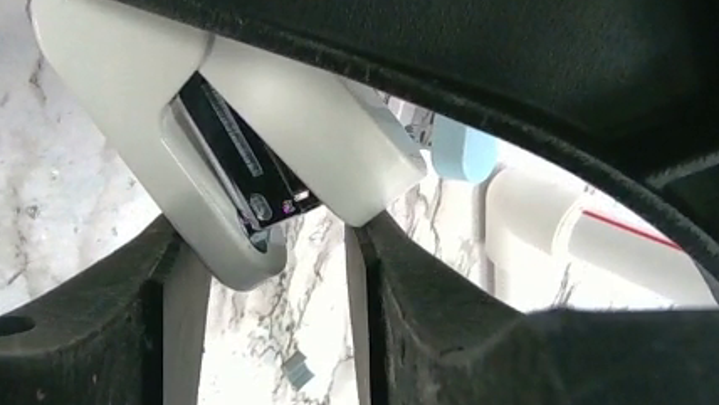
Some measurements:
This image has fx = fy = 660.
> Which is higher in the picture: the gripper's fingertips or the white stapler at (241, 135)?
the white stapler at (241, 135)
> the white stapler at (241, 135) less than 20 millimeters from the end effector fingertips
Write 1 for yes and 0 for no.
0
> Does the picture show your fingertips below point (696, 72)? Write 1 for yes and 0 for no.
1
